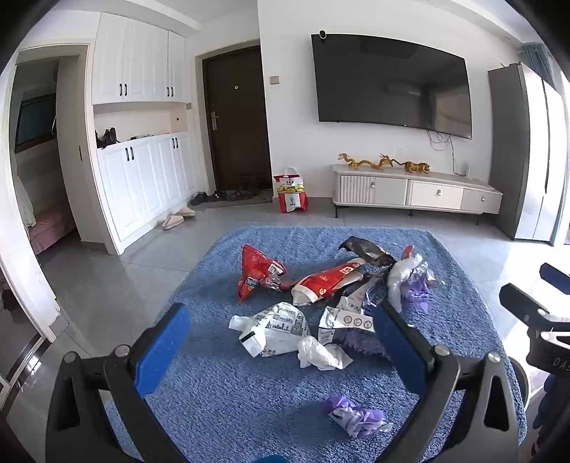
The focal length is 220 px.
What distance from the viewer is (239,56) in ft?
6.551

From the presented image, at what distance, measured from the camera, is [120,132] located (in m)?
1.558

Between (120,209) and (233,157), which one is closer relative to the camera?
(120,209)

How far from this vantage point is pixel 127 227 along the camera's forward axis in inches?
65.97

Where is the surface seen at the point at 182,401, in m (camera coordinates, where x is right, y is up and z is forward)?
(-0.126, -0.204, 0.201)

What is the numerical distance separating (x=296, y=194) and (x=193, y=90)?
197.6 centimetres

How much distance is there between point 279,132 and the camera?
6.168 ft

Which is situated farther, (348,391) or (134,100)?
(134,100)

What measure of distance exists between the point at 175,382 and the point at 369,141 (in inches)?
80.56

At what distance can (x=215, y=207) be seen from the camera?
242.5 centimetres

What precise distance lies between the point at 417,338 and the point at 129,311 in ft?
4.676

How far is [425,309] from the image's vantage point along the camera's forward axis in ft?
1.025

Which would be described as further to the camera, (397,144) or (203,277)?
(397,144)

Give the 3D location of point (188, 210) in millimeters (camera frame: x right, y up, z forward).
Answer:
(-1016, 323, 2209)

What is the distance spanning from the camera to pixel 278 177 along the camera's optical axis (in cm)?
194.6

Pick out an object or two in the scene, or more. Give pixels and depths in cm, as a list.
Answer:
- white printed bag (278, 327): 28.7 cm
- TV stand (416, 192): 157.1 cm
- red paper bag (290, 194): 191.4 cm
- red-and-white wrapper (327, 281): 34.7 cm
- dark foil bag (367, 249): 37.2 cm
- blue fuzzy cloth (227, 398): 21.1 cm

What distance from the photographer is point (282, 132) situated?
6.146ft

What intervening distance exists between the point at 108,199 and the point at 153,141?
0.828 meters
